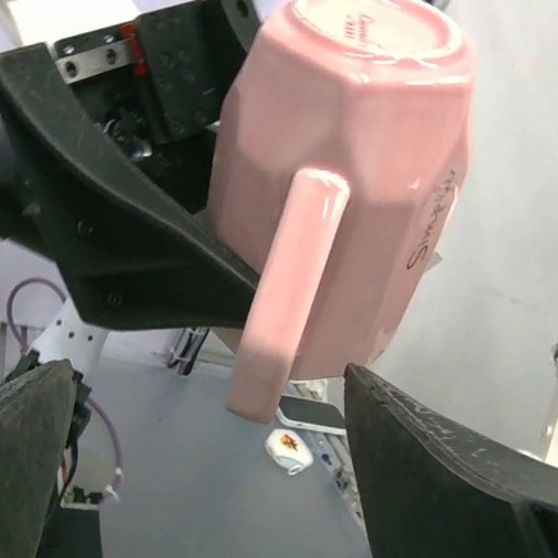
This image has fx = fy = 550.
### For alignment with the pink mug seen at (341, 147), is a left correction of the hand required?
No

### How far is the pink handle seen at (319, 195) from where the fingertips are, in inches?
My estimate: 2.2 inches.

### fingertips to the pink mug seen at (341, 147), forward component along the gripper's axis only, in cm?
Estimated 3.9 centimetres.

